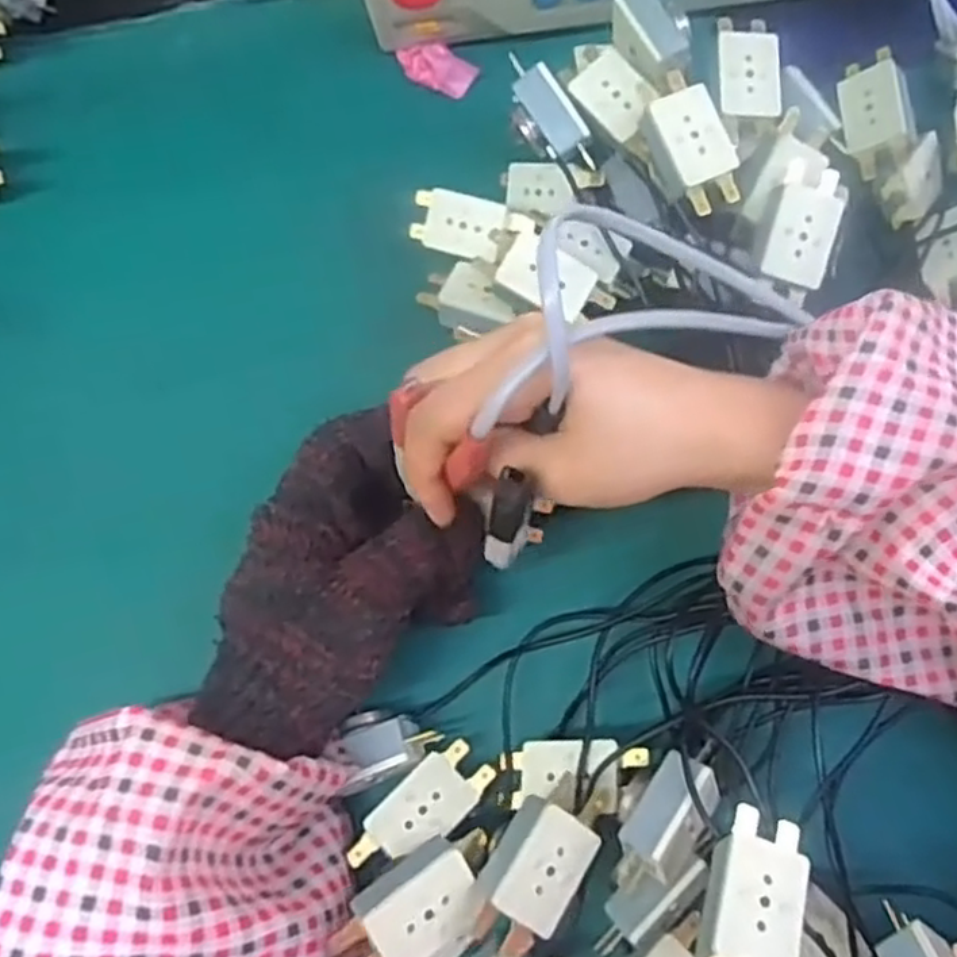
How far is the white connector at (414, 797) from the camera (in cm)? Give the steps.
Opposite edges: (468, 748), (352, 868)
Actual size ≈ 6.5 cm
Size in pixels = sqrt((468 - 352)^2 + (868 - 748)^2) = 167 px
Focal length ≈ 900 px
Distance from the camera = focal length * actual size / size in pixels = 900 * 6.5 / 167 = 35.0 cm
